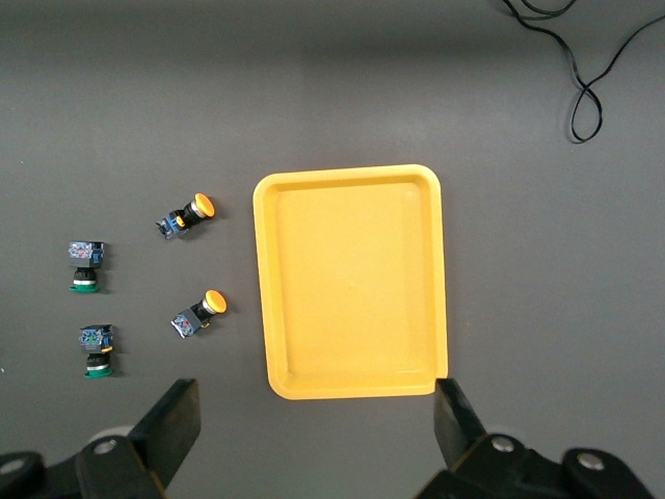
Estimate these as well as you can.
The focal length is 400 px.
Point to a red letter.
This photo doesn't show any red letter.
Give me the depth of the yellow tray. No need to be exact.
604 millimeters.
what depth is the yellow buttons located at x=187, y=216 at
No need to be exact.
585 millimeters.
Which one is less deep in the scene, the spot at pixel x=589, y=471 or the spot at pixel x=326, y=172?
The spot at pixel x=589, y=471.
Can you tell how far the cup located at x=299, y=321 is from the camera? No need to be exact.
I can't spot any cup.
